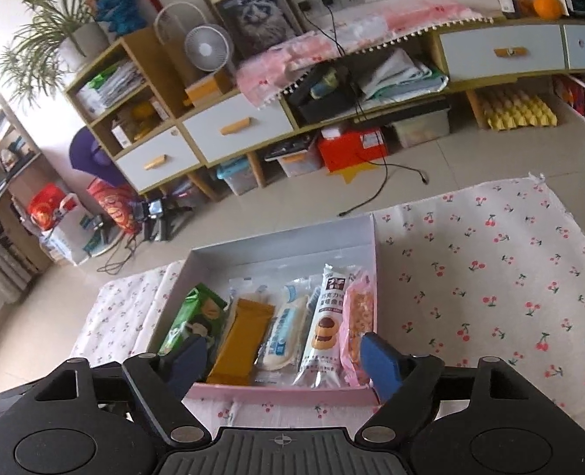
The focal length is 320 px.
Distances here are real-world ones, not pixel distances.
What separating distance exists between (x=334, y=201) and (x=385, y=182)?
17.3cm

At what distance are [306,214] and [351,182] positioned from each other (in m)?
0.187

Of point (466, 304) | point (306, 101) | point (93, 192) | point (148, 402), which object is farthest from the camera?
point (93, 192)

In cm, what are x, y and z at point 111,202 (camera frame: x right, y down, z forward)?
(-87.7, -18.4, 141.6)

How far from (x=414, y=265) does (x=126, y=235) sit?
1.587 meters

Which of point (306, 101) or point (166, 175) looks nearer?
point (306, 101)

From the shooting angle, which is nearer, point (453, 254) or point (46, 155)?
point (453, 254)

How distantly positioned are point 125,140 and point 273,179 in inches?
25.28

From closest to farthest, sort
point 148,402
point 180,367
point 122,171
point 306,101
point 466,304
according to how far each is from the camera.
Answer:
point 148,402 → point 180,367 → point 466,304 → point 306,101 → point 122,171

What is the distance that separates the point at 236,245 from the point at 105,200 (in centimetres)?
132.1

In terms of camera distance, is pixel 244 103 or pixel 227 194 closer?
pixel 244 103

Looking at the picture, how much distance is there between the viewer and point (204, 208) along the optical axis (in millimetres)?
1382

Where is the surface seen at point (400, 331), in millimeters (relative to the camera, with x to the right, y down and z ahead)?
(100, 86, 282)

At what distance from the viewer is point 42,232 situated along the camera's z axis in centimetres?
152.4

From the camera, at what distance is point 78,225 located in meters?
1.574

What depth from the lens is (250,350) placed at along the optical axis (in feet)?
0.997

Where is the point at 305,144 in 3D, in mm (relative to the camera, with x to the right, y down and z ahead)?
(46, -328, 1112)

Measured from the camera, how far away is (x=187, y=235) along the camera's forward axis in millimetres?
1277

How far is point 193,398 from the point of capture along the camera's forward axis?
0.306 m

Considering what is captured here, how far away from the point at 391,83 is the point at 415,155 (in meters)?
0.258

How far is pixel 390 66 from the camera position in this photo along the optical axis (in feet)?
2.984

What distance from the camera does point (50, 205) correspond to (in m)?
1.443

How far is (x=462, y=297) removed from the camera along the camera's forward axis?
0.276m
